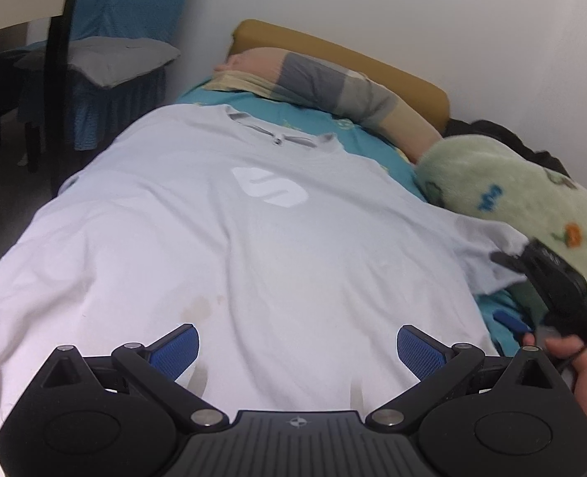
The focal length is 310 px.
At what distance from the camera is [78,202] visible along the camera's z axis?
0.263 m

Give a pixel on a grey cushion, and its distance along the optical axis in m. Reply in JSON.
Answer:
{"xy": [101, 60], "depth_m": 0.570}

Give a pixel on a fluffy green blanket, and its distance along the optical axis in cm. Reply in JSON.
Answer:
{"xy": [515, 196], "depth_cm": 39.2}

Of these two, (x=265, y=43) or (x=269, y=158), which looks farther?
(x=265, y=43)

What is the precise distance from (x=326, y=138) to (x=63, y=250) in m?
0.442

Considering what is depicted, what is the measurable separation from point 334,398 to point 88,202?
29.0 centimetres

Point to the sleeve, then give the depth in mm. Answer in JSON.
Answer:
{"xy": [491, 250], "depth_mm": 378}

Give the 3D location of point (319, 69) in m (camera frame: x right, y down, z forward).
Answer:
(0.063, -0.431, 0.706)

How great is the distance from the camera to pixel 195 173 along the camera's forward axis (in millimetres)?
348

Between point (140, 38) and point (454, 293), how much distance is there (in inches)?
43.75

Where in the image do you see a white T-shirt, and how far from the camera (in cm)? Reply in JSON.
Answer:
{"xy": [229, 254], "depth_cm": 27.0}

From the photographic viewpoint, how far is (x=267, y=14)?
3.053 feet

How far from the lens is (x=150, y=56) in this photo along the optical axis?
723mm

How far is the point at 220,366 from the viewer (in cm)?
19.4

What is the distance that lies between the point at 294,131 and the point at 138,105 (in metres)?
0.651

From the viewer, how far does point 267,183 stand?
385 mm

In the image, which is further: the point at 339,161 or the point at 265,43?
the point at 265,43

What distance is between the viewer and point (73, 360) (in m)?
0.072

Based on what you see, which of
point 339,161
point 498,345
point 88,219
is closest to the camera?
point 88,219

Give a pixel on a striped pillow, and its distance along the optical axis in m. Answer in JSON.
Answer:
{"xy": [324, 80], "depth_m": 0.702}

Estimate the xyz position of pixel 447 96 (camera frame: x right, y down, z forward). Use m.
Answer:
(0.622, -0.588, 1.054)

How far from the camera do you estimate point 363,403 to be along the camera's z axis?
0.663 feet
